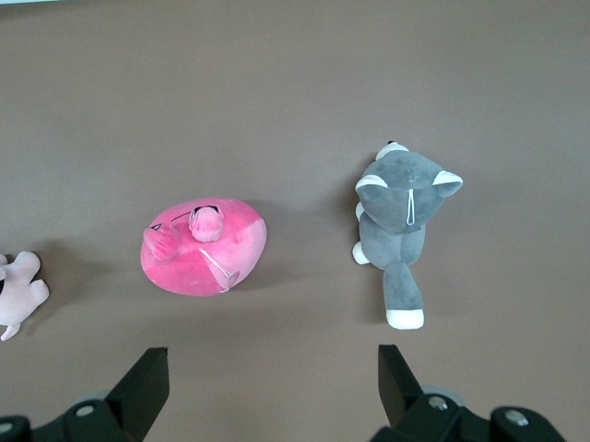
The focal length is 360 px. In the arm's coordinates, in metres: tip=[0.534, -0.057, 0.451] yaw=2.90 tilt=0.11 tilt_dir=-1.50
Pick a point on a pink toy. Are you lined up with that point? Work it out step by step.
Pink toy: at (204, 244)
Where the gripper would land: (297, 253)
Error right in the image: about -0.119 m
Error up in the image: about 0.028 m
Image right, in the arm's axes = (cos(yaw), sin(yaw)) = (cos(2.90), sin(2.90)) = (-0.971, 0.239)
Image up, in the arm's axes = (-sin(yaw), cos(yaw)) = (-0.239, -0.971)
Move = error right * image right + error up * image up = -0.119 * (-0.971, 0.239) + 0.028 * (-0.239, -0.971) = (0.109, -0.056) m
Target = tip + move = (0.534, -0.057) + (0.109, -0.056) = (0.643, -0.113) m
Distance to move = sqrt(0.109^2 + (-0.056)^2) = 0.123 m
Lined up (within 0.02 m)? 0.123 >= 0.02, so no
